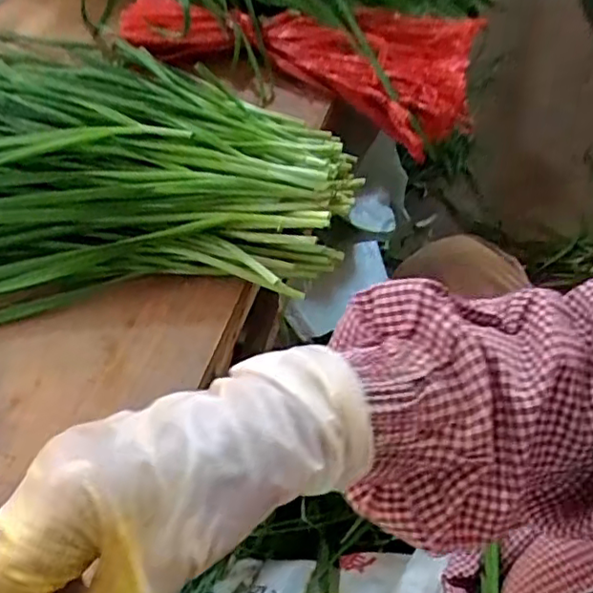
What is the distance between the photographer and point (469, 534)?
10.40 inches

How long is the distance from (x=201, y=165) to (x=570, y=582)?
351 mm

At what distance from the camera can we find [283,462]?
20.7 centimetres

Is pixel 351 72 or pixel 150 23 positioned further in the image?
pixel 150 23

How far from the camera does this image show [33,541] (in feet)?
0.57

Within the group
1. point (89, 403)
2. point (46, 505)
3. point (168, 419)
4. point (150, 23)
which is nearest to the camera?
point (46, 505)

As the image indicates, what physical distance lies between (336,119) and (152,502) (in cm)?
43.7

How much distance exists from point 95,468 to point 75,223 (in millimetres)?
277

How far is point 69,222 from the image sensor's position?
42.4 cm

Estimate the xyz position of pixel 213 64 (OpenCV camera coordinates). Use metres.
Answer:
(-0.074, -0.206, 0.538)

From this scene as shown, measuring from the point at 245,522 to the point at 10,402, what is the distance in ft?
0.82

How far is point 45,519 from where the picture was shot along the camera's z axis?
17.7cm

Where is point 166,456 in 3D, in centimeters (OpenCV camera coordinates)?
(-4.1, 5.1, 19.5)

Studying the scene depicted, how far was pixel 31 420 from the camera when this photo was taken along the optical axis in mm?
383

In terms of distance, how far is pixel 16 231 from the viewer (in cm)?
42.3

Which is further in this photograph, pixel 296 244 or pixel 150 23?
pixel 150 23

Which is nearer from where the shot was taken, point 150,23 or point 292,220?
point 292,220

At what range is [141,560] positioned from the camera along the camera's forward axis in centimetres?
18.5

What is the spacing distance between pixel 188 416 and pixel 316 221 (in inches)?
8.46

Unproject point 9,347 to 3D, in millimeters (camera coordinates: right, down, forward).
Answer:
(-197, 35, 416)

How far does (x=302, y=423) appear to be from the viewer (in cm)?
21.4

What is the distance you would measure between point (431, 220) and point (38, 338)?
70.2 cm

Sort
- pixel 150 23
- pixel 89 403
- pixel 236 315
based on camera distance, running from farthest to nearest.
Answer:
pixel 150 23
pixel 236 315
pixel 89 403
